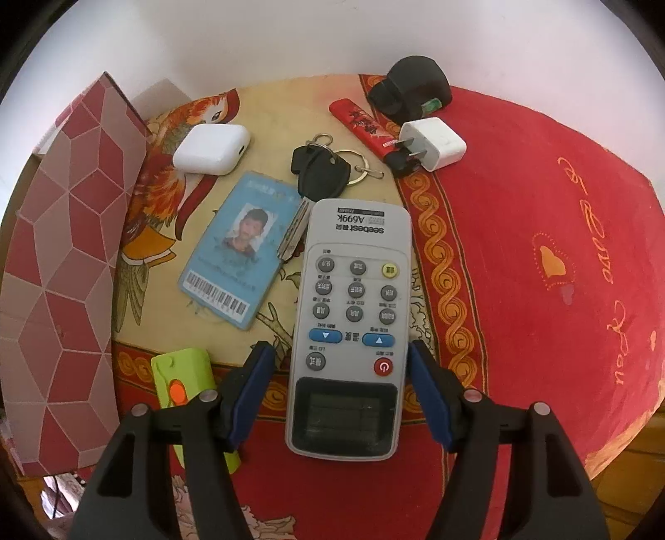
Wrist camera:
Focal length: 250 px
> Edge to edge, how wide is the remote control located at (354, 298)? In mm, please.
50 mm
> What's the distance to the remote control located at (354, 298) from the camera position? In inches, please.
4.4 in
